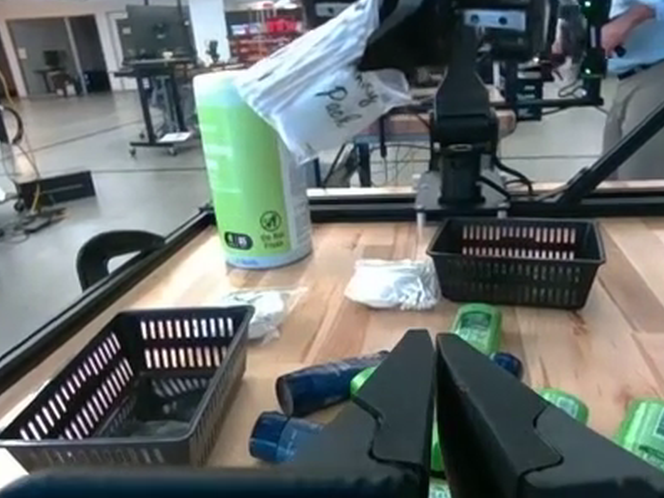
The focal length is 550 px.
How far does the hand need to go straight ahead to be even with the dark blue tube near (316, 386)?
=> Along where the gripper points, the separation between its tips and the dark blue tube near (316, 386) is 23.2 cm.
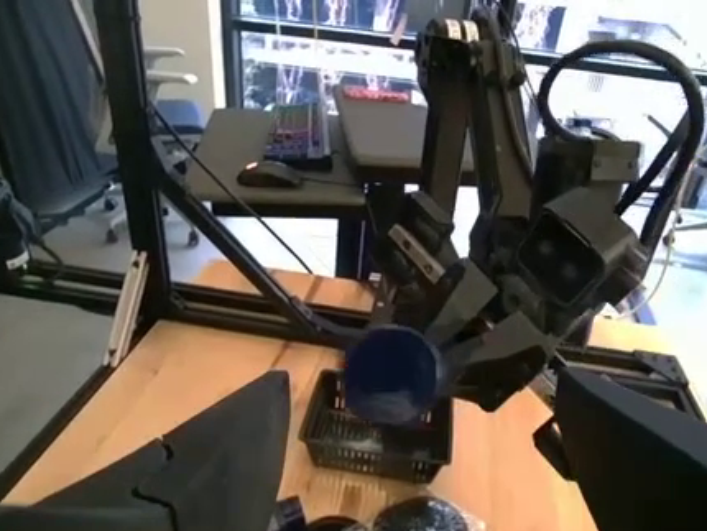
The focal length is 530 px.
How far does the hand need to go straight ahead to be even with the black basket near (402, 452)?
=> Along where the gripper points, the separation between its tips and the black basket near (402, 452) is 35.1 cm.
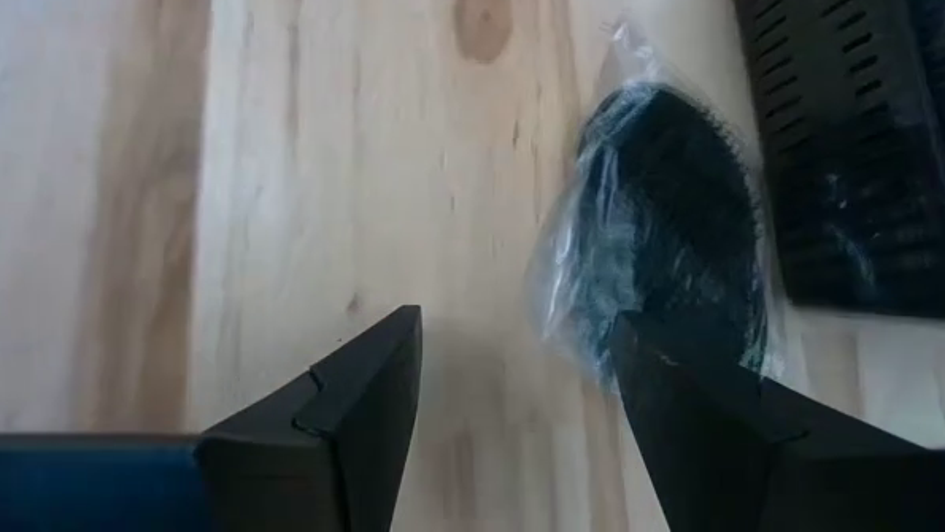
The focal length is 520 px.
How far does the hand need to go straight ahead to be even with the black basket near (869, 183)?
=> Along where the gripper points, the separation between its tips and the black basket near (869, 183) is 3.6 cm.
